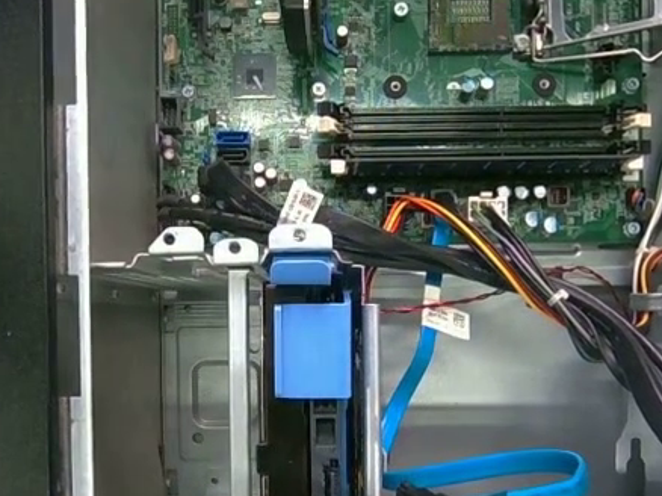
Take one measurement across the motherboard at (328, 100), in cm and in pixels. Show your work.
True size ≈ 24.3 cm
Endpoints: (160, 100), (641, 100)
Size in the image = 641 − 160 = 481 px
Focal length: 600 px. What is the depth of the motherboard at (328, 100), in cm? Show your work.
Depth = focal length × true size / size in the image = 600 × 24.3 / 481 = 30.3 cm
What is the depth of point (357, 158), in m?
0.288
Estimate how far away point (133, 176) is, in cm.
25.5
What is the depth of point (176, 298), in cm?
31.7
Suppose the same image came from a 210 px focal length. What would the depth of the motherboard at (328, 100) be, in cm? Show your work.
Depth = focal length × true size / size in the image = 210 × 24.3 / 481 = 10.6 cm
